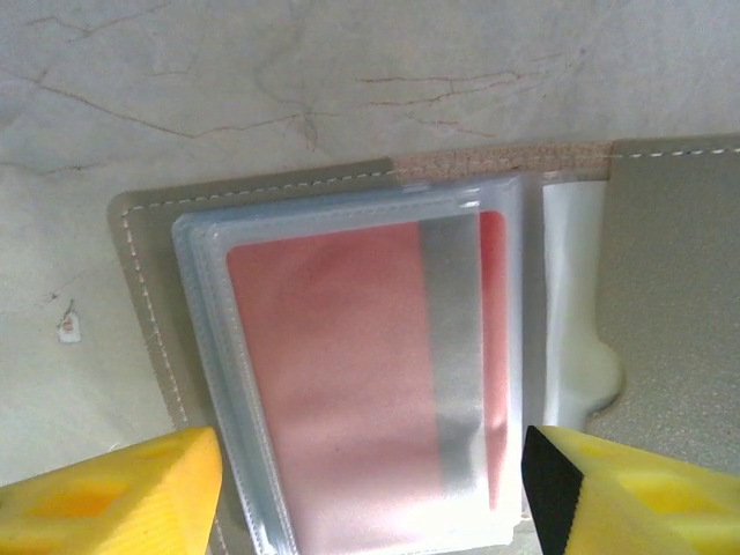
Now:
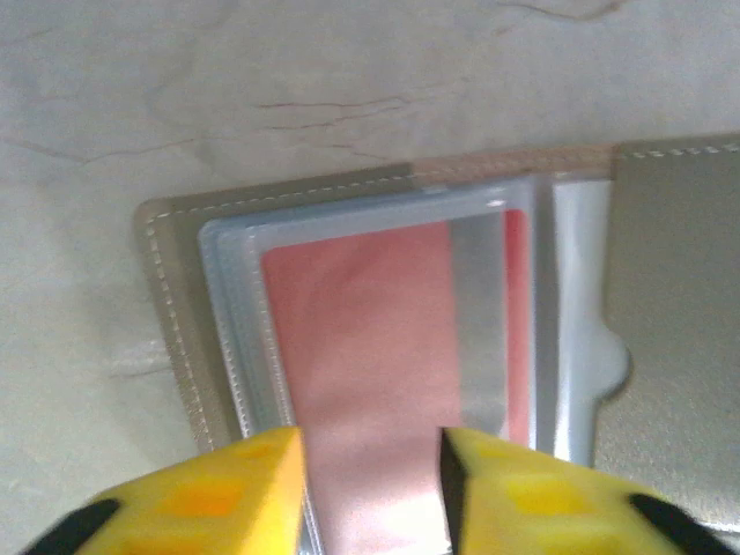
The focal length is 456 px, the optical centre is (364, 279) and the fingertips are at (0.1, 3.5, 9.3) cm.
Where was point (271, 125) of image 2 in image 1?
[376, 100]
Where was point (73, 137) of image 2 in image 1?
[181, 112]
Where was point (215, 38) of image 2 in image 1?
[325, 9]
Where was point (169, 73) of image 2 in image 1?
[277, 46]
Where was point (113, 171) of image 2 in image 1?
[215, 148]
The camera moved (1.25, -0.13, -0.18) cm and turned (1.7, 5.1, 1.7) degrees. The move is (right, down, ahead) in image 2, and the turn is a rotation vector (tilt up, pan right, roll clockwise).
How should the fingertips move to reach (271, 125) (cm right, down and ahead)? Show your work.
Same point in image 1: (376, 100)
Lens distortion: small
With the camera's turn undone = (376, 100) rotated by (-1.7, -5.1, -1.7) degrees = (330, 115)
Shift in x = 330 - 271 = 59 px
Pixels from centre = 330 - 364 = -34 px
Depth = (focal length * move right - pixels from centre * move ahead) / shift = (456 * 1.25 - (-34) * (-0.18)) / 59 = (570 - 6.12) / 59 = 563.88 / 59 = 9.6 cm
Right of the camera = (x - centre x) * depth / focal length = (271 - 364) * 9.6 / 456 = -2.0 cm
Down from the camera = (y - centre y) * depth / focal length = (125 - 279) * 9.6 / 456 = -3.2 cm
From the fingertips = (right, down, depth) - fingertips = (-2.0, -3.2, 9.6) - (0.1, 3.5, 9.3) = (-2.1, -6.7, 0.3) cm
Between the fingers? no
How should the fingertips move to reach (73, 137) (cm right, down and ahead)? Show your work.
Same point in image 1: (181, 112)
Lens distortion: small
With the camera's turn undone = (181, 112) rotated by (-1.7, -5.1, -1.7) degrees = (129, 127)
Shift in x = 129 - 73 = 56 px
Pixels from centre = 129 - 364 = -235 px
Depth = (focal length * move right - pixels from centre * move ahead) / shift = (456 * 1.25 - (-235) * (-0.18)) / 56 = (570 - 42.3) / 56 = 527.7 / 56 = 9.4 cm
Right of the camera = (x - centre x) * depth / focal length = (73 - 364) * 9.4 / 456 = -6.0 cm
Down from the camera = (y - centre y) * depth / focal length = (137 - 279) * 9.4 / 456 = -2.9 cm
From the fingertips = (right, down, depth) - fingertips = (-6.0, -2.9, 9.4) - (0.1, 3.5, 9.3) = (-6.1, -6.4, 0.1) cm
Between the fingers? no
